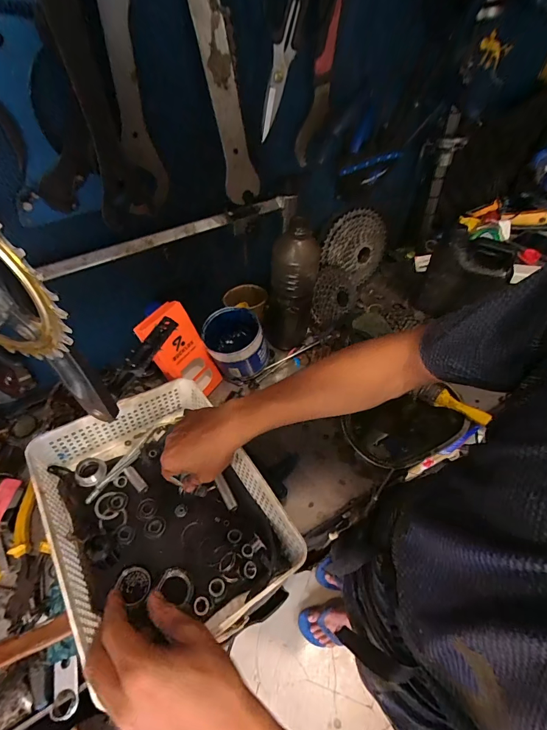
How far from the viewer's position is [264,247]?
1.886ft

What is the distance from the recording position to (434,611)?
0.305 metres

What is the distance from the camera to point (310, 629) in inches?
43.93

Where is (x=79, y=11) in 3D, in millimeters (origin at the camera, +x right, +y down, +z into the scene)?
(-172, -313, 310)

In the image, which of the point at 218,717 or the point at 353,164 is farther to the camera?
the point at 353,164

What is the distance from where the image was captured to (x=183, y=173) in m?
0.466

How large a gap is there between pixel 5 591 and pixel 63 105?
603 millimetres

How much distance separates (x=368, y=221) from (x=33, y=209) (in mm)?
568

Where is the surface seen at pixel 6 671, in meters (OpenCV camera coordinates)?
(-0.314, 0.360, 0.412)

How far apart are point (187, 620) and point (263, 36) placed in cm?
59.7

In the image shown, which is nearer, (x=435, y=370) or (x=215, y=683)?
(x=215, y=683)

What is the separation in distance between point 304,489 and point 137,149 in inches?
20.19

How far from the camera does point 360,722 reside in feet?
3.274

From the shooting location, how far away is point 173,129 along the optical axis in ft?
1.410

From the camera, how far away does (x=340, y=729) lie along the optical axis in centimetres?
99.1

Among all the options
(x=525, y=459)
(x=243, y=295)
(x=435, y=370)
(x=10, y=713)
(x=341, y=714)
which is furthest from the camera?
(x=341, y=714)

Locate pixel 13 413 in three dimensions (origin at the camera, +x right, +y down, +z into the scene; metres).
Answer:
(-0.453, 0.084, 0.609)

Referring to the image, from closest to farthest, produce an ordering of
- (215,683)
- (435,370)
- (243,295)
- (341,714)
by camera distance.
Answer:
1. (215,683)
2. (435,370)
3. (243,295)
4. (341,714)

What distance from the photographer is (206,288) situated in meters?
0.597

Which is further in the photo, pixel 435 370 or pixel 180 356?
pixel 180 356

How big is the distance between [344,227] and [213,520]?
577mm

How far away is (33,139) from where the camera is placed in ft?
1.158

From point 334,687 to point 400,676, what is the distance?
0.928m
